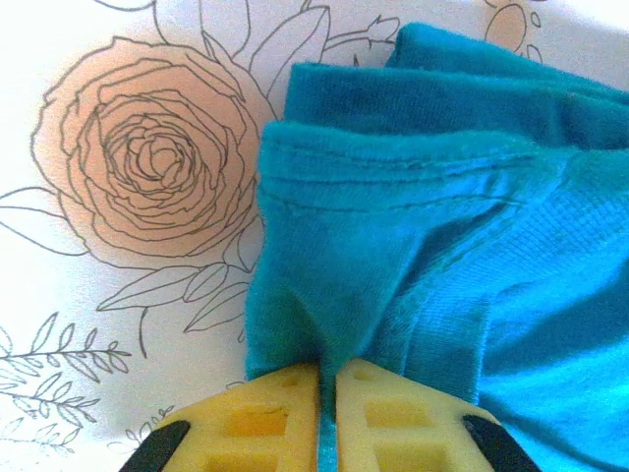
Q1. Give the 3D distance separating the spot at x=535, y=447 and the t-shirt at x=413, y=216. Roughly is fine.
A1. Approx. 110 mm.

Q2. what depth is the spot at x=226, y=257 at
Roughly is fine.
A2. Approx. 79 mm.

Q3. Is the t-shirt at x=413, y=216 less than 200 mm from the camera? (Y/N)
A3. Y.

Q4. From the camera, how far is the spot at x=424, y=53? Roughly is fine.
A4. Approx. 79 mm.

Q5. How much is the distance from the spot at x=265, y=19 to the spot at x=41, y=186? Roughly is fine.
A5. Approx. 47 mm.

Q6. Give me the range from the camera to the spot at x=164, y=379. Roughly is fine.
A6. Approx. 83 mm.

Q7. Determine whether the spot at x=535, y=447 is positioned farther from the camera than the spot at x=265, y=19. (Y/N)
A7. Y.

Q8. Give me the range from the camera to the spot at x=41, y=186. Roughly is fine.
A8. Approx. 62 mm.

